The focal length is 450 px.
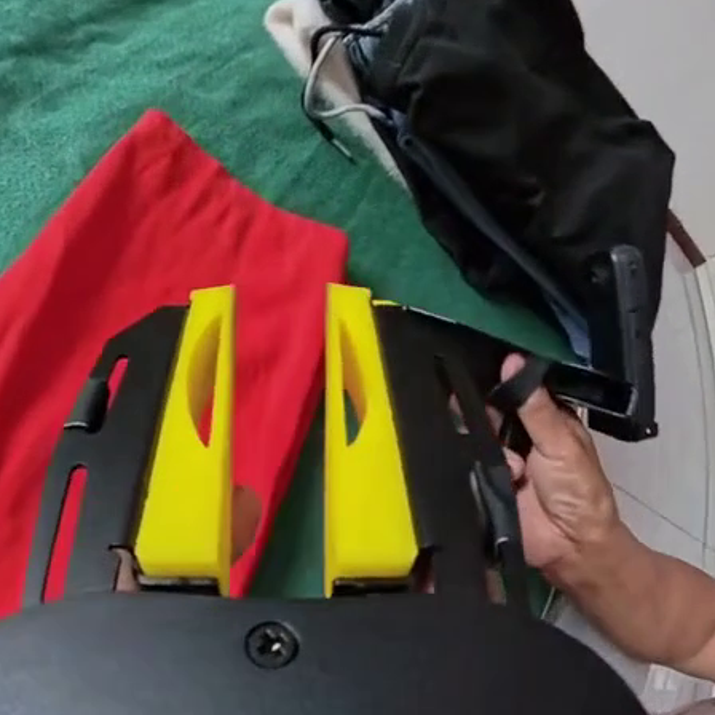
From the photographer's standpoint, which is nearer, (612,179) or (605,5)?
(612,179)

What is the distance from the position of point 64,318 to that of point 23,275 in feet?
0.136

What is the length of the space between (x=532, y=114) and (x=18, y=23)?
1.750 feet

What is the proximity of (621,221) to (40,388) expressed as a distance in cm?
61.5

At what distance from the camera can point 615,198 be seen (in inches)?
19.50

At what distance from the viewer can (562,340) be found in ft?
1.847

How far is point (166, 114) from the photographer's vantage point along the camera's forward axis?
332 millimetres

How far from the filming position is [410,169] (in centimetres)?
45.3

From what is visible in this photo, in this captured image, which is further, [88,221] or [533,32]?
[533,32]

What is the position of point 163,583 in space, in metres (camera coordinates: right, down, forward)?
(-0.029, 0.037, 0.063)

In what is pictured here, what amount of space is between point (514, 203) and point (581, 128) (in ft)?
0.680

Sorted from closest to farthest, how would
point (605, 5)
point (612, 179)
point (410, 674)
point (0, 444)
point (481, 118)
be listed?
point (410, 674) < point (0, 444) < point (481, 118) < point (612, 179) < point (605, 5)

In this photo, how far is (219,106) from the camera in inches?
14.46

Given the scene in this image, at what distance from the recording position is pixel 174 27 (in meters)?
0.380

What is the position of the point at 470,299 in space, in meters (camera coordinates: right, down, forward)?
(0.126, -0.063, 0.493)

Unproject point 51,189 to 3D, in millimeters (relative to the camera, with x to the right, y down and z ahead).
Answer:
(-229, -124, 271)

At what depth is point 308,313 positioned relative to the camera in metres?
0.343

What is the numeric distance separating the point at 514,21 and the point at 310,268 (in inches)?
14.09

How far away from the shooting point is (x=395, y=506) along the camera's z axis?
76 mm

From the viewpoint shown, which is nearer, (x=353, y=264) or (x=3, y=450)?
(x=3, y=450)

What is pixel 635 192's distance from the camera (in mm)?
520

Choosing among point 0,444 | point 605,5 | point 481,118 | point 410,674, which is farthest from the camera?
point 605,5

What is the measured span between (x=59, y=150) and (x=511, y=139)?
15.79 inches
